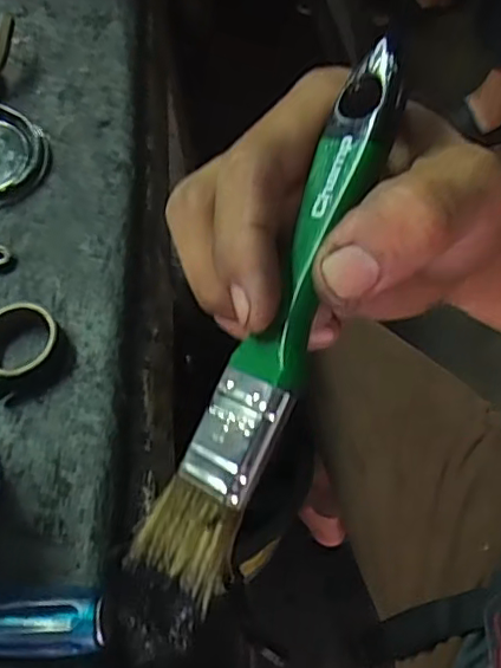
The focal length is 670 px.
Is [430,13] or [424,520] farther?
[430,13]

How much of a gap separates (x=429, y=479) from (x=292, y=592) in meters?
0.608

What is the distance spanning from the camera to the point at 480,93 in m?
1.627

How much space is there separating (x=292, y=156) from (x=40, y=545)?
0.726ft

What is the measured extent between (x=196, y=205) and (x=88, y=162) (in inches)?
10.24

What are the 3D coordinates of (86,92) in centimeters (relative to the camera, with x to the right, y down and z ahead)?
(-11.2, -16.4, 47.4)

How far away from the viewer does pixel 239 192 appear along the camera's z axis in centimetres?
19.0

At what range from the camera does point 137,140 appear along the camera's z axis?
18.30 inches

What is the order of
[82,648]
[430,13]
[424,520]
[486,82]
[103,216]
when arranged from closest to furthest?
[82,648], [103,216], [424,520], [486,82], [430,13]

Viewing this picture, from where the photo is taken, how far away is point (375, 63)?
7.89 inches

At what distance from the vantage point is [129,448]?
13.93 inches

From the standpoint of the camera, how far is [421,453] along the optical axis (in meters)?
0.599

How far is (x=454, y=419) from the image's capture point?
1.989 ft

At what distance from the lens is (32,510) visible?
32.1cm

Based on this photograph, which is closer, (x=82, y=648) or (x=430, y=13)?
(x=82, y=648)

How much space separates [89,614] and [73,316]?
0.166 m

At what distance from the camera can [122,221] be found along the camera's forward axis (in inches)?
16.28

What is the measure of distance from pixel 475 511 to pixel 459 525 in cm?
1.8

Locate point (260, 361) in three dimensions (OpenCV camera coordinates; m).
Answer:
(0.003, 0.008, 0.188)

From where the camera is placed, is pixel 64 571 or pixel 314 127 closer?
pixel 314 127

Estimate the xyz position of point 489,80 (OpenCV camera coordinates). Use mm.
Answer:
(555, -584, 1605)

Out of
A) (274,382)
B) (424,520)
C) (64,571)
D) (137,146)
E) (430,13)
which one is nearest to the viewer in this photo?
(274,382)

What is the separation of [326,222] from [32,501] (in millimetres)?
215
